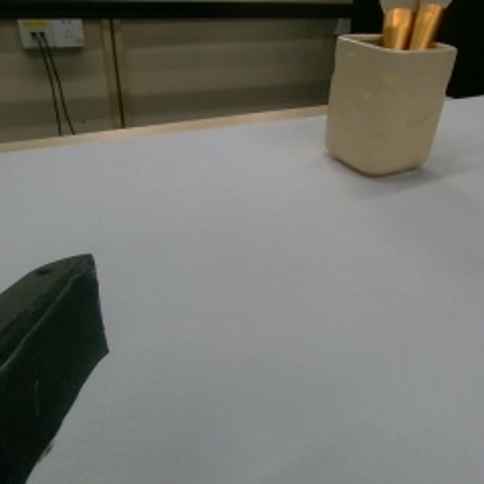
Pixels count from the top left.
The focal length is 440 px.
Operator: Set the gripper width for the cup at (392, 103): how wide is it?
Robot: 9.7 cm
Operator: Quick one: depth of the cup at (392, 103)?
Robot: 35.6 cm
